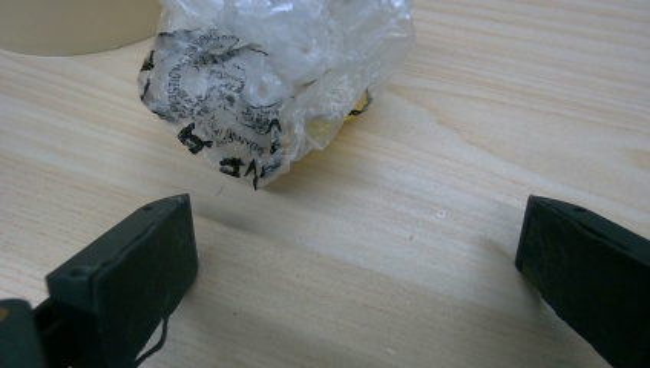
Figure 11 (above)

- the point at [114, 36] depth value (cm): 13.6
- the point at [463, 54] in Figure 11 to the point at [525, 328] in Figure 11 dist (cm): 10.6
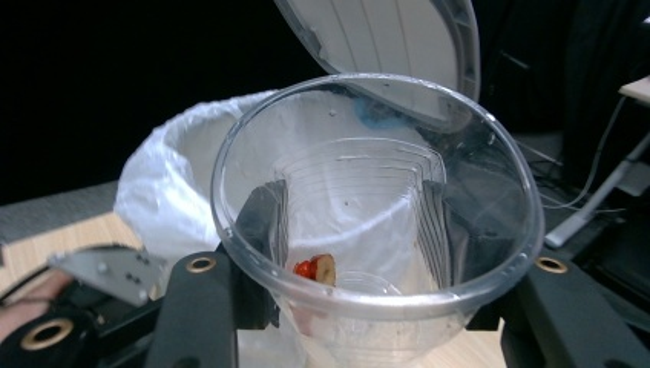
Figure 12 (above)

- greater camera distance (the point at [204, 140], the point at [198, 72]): point at [198, 72]
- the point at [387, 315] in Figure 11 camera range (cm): 9.3
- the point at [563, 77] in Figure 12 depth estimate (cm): 176.0
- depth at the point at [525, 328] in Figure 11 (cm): 9.1
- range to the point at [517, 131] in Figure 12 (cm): 198.1
